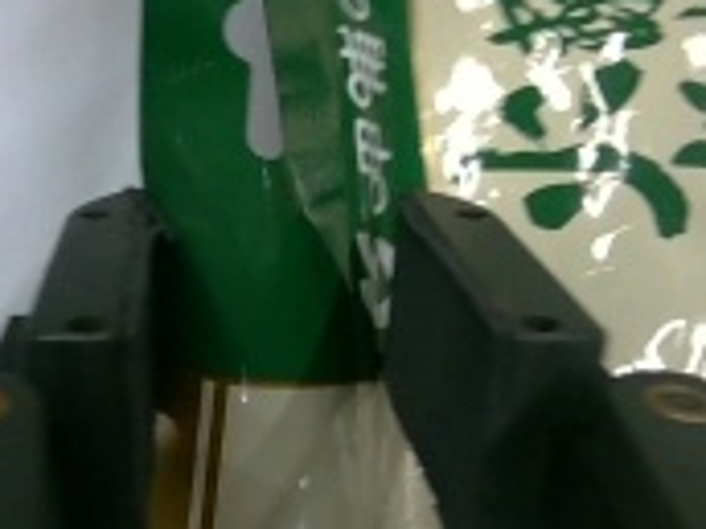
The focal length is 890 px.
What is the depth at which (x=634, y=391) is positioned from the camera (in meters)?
0.077

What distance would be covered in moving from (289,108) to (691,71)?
5.4 centimetres

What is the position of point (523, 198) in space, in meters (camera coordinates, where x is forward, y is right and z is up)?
(0.118, 0.021, 0.008)

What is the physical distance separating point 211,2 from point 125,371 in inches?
1.90

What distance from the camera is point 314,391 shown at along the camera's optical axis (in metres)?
0.094

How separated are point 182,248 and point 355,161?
0.070ft

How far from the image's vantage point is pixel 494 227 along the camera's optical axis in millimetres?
93

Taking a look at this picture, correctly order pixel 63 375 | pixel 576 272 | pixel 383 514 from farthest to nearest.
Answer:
1. pixel 576 272
2. pixel 383 514
3. pixel 63 375

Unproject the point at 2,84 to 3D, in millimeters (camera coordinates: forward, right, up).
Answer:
(118, -48, 25)

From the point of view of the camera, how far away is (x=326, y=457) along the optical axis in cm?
9.4

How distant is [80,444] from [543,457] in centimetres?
3.9

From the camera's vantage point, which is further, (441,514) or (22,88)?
(22,88)

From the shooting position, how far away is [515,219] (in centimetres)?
11.6

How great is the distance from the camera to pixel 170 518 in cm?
9.1

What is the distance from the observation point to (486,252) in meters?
0.088

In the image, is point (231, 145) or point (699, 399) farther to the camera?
point (231, 145)

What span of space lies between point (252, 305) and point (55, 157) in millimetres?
41

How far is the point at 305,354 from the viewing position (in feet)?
0.309

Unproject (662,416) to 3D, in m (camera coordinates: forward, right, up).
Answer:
(0.074, 0.024, -0.012)

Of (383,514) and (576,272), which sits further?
(576,272)

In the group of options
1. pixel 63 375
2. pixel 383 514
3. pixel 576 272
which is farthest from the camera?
pixel 576 272

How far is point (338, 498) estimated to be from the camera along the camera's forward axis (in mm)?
94

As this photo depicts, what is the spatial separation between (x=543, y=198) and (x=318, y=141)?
3.4 centimetres
